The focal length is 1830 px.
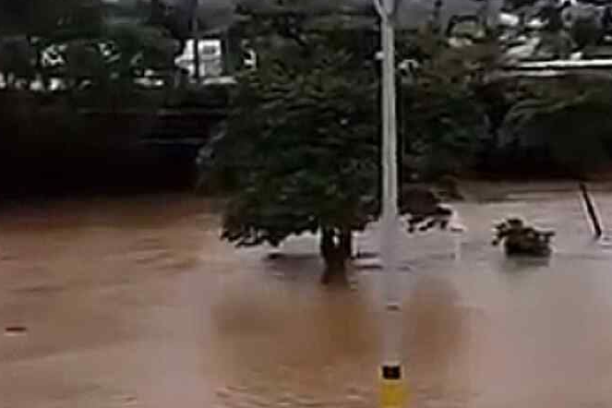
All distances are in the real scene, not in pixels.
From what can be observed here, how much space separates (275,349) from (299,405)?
180 inches

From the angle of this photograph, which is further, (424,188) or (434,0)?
(434,0)

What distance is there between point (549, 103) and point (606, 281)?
2044cm

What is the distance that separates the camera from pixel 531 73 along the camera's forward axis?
59.3 m

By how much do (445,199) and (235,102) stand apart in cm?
504

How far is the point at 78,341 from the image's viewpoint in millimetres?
28635

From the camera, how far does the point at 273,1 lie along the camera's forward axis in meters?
49.4

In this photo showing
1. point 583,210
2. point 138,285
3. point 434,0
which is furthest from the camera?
point 434,0

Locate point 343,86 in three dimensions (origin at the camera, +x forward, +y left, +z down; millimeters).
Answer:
(37899, -784, -2435)

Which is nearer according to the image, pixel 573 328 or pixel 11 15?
pixel 573 328

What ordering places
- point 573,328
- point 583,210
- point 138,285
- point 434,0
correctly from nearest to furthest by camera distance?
point 573,328 → point 138,285 → point 583,210 → point 434,0

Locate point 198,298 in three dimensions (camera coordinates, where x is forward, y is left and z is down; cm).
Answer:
(3361, 199, 174)

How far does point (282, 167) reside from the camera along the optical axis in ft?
123

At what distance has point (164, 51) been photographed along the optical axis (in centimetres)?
6110

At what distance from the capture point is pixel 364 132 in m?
37.6

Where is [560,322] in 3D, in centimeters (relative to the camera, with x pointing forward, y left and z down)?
(3014, -421, 196)

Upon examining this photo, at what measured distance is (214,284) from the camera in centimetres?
3548

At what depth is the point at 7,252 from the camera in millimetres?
41950

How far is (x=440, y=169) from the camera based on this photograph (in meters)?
38.7

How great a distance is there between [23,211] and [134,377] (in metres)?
29.5

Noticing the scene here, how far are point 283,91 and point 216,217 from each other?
1209cm

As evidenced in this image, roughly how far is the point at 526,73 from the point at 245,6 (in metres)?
12.5

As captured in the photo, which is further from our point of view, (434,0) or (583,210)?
(434,0)
